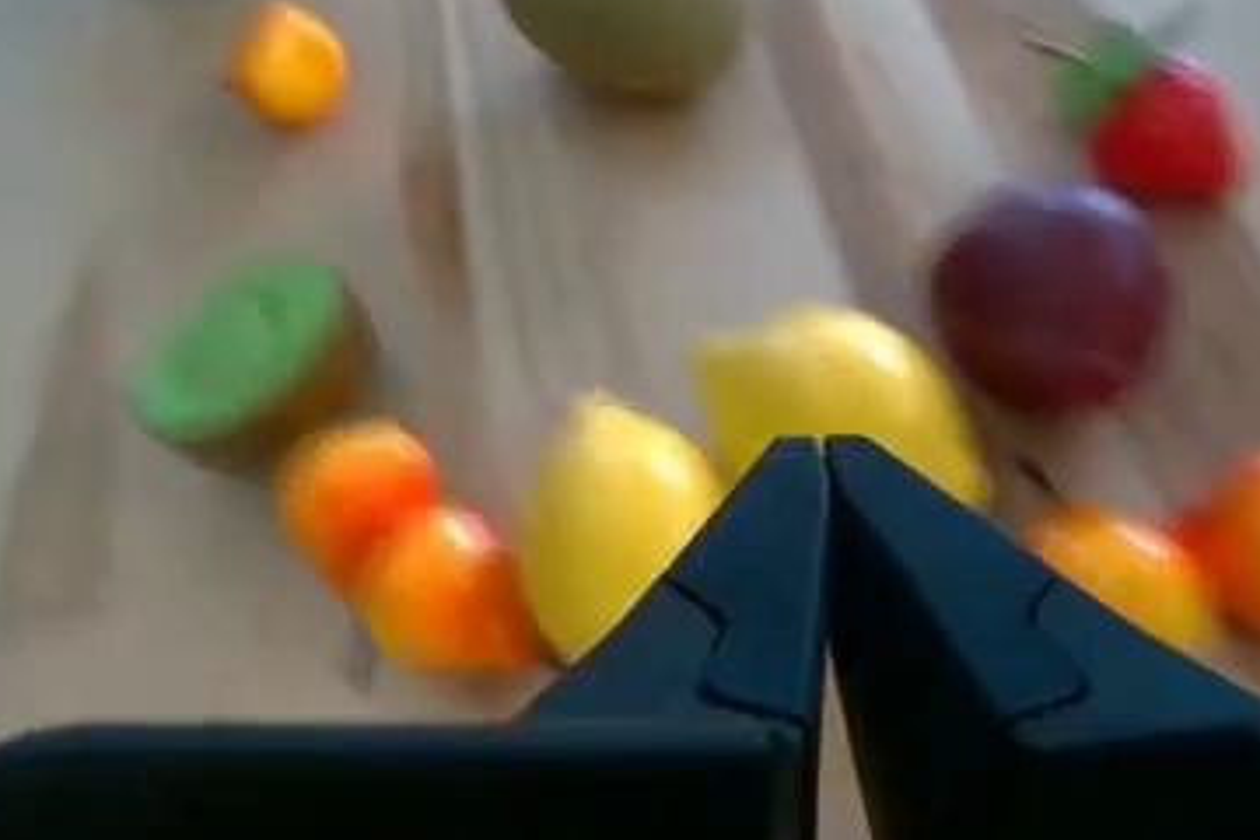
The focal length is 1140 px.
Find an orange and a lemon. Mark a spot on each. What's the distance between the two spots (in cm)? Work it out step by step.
Orange: at (1114, 558), depth ≈ 19.1 cm
Lemon: at (820, 372), depth ≈ 20.8 cm
Difference across the image ≈ 5.7 cm
Depth difference = 20.8 - 19.1 = 1.7 cm
Distance = √(difference across the image² + depth difference²) = √(5.7² + 1.7²) = 5.9 cm
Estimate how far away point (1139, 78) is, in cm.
24.5
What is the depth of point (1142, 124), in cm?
24.4
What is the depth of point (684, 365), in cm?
25.9
